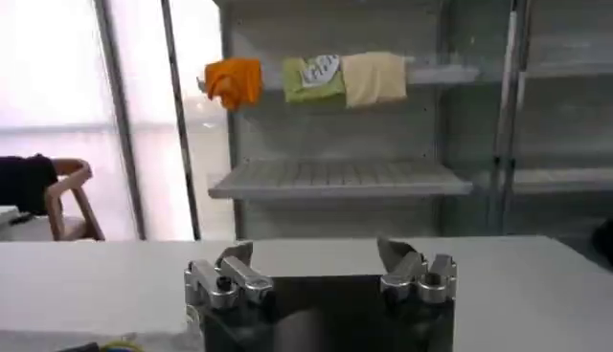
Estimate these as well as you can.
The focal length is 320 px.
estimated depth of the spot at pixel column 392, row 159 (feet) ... 4.6
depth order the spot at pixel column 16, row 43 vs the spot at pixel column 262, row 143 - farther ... spot at pixel column 16, row 43
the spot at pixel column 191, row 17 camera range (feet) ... 5.1
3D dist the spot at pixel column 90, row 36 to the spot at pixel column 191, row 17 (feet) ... 1.9
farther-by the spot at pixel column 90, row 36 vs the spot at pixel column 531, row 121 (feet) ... 1.1
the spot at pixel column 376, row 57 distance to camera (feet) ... 3.2
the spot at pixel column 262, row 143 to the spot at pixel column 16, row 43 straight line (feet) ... 4.9
